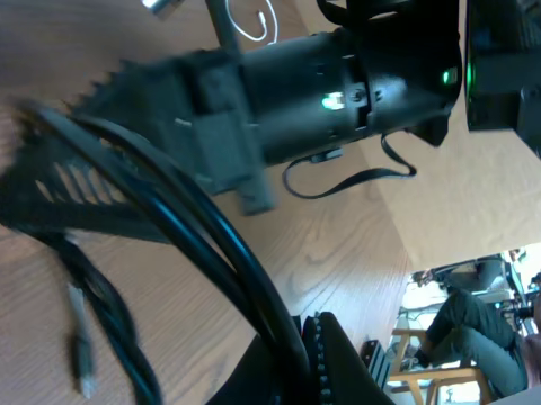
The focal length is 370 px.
Compute the norm of the vector from point (522, 177) to point (499, 51). [millimeters]
755
Please report the distance between the lens and point (522, 177). [millimeters]
733
Point (499, 51) is how far from the camera? [millimeters]
128
Is point (525, 91) out past 300 mm from the camera? True or false?
False
How far does point (122, 294) lie from the point of view of this shot? [millimeters]
329
